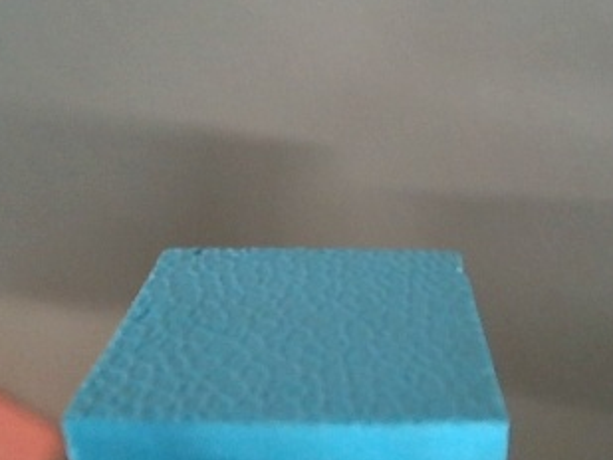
From the lens, the point at 572,108 is about 21.4 cm away.
Between the point at 518,14 and the point at 258,290, the one lying at greater depth is the point at 518,14.
In this image, the depth of the point at 338,391 is roughly 10.8 cm.
Between the point at 250,260 and the point at 463,175, the nearer to the camera turns out to be the point at 250,260.
The camera depth at the point at 48,248 is 25.6 cm.
The straight-line distance between the point at 463,175 and the point at 250,260 is 10.0 cm.
